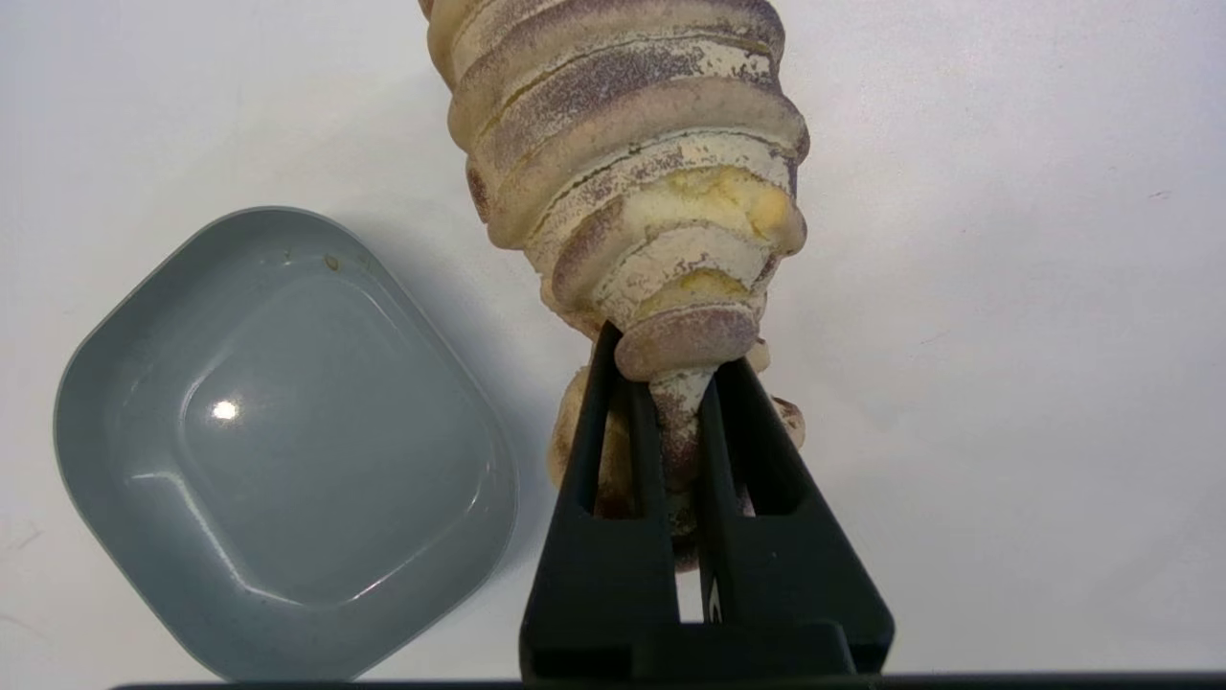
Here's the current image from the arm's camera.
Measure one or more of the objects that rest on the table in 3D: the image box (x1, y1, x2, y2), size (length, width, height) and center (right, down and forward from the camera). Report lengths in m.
gray plastic bowl: [55, 208, 516, 679], [0.137, 0.124, 0.022], [-0.103, 0.038, 0.200] m

